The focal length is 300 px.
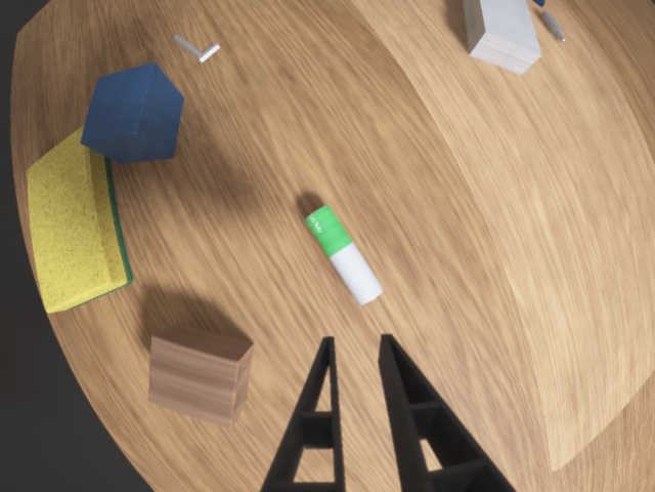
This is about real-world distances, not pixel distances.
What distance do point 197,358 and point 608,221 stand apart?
285 millimetres

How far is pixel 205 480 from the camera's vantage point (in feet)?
0.482

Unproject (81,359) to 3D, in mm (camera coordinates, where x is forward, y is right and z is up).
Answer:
(149, -170, -78)

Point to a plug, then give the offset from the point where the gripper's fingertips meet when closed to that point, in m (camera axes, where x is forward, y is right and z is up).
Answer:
(553, 26), offset (0.071, 0.186, 0.221)

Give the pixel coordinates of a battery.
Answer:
(344,254)

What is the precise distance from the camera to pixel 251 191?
0.513 feet

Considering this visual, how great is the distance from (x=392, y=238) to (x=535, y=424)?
174 millimetres

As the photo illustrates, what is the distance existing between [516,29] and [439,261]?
167 millimetres

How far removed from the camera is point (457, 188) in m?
0.158

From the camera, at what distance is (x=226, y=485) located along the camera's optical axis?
147mm

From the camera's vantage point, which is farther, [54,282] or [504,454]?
[504,454]

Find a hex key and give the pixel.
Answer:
(195, 50)

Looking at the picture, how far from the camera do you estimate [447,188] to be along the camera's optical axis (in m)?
0.158

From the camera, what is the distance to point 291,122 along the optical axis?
0.158 metres

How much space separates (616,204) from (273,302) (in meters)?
0.266

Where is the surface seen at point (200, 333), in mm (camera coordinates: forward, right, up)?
(144, -67, -46)

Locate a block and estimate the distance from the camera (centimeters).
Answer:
(200,373), 12.0 centimeters

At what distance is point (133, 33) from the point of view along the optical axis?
0.529ft

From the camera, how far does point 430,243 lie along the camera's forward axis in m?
0.156

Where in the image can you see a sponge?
(76, 226)
